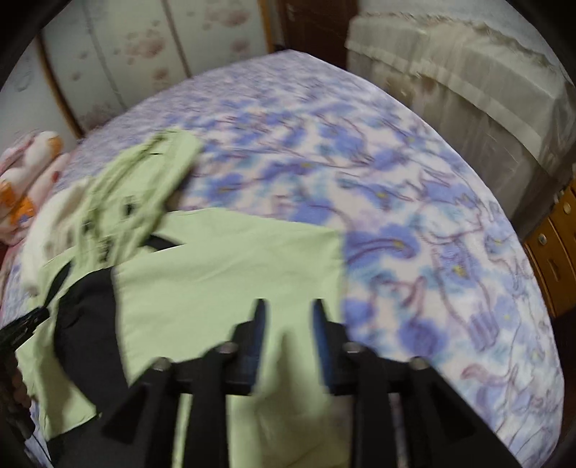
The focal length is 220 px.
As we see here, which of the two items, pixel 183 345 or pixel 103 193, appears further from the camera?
pixel 103 193

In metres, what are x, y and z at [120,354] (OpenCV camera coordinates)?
(-0.182, 0.116, 0.165)

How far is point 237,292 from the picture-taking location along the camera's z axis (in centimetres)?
18.1

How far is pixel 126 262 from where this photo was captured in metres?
0.218

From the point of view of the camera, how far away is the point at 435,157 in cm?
24.3

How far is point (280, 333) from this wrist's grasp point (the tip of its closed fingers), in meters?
0.042

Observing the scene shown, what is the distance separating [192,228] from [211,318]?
0.375 feet

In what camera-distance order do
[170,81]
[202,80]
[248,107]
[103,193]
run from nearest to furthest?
[103,193]
[248,107]
[202,80]
[170,81]

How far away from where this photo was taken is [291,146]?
0.991 ft

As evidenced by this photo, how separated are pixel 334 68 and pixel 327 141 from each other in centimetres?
46.5

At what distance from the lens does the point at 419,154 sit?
9.81 inches

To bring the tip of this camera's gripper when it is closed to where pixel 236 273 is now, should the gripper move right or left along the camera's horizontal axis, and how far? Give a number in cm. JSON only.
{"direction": "left", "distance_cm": 4.8}

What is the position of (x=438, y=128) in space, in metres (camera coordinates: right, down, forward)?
(0.623, -0.493, 0.656)

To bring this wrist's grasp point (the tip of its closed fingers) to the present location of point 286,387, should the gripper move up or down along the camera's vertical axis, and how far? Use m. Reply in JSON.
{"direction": "down", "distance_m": 0.065}

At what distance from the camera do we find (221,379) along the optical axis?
0.200ft

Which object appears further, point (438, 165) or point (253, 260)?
point (438, 165)

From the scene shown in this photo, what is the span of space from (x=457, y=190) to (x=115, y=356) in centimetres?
45.2

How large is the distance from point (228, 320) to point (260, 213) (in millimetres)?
122

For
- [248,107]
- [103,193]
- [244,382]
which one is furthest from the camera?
[248,107]

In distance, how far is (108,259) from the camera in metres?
0.244

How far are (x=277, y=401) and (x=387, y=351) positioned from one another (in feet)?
0.308

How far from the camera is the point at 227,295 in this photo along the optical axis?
0.181 meters

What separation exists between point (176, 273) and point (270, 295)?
105mm

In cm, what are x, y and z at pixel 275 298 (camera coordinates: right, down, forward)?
(-1.1, 4.1, 17.1)

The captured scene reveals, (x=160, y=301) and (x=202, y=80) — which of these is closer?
(x=160, y=301)

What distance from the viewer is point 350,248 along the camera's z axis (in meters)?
0.199

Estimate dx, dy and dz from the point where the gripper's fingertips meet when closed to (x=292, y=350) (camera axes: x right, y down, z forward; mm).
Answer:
(2, 40, 21)
